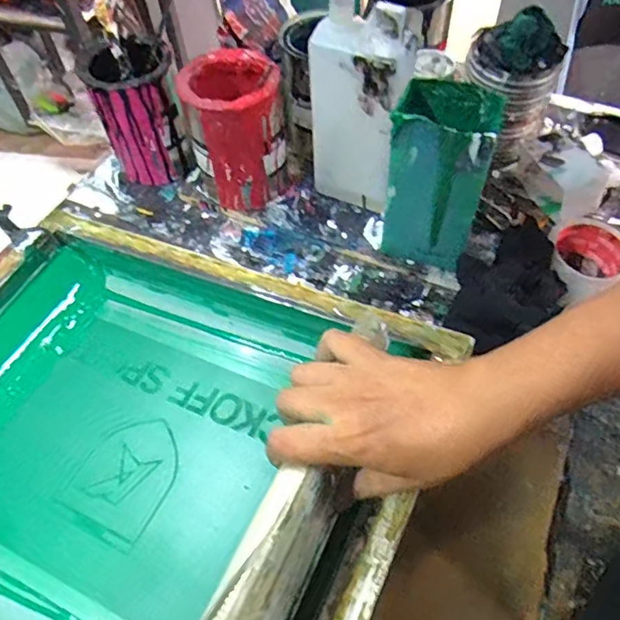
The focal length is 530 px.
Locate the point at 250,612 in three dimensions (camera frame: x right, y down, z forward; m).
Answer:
(-0.033, 0.166, 0.286)

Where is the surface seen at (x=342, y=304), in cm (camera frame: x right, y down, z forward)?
(3.1, -0.5, 50.0)

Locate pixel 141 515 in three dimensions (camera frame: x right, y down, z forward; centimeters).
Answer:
(-14.0, 17.1, 43.9)

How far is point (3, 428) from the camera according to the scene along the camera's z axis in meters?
0.511

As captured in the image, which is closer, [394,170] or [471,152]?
[471,152]

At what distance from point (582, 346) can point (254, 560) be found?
0.231 metres

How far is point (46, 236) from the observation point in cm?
61.3

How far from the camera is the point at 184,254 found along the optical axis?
0.568 metres

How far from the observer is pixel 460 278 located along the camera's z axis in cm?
57.8

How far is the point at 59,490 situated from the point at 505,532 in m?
0.511

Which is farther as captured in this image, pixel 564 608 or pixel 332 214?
pixel 332 214

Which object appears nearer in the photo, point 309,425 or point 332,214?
point 309,425

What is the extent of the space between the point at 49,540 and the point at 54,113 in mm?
1753

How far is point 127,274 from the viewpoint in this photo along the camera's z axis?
24.22 inches

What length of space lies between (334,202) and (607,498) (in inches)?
17.09

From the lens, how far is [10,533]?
0.445 meters

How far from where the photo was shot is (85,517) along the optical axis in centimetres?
44.4

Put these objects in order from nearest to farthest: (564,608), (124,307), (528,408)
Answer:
(528,408) < (564,608) < (124,307)

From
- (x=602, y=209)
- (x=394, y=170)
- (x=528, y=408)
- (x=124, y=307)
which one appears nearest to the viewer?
(x=528, y=408)

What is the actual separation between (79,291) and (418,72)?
1.573 ft

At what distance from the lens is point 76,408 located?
514mm

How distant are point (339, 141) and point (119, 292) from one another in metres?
0.298

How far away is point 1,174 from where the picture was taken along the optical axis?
77.14 inches
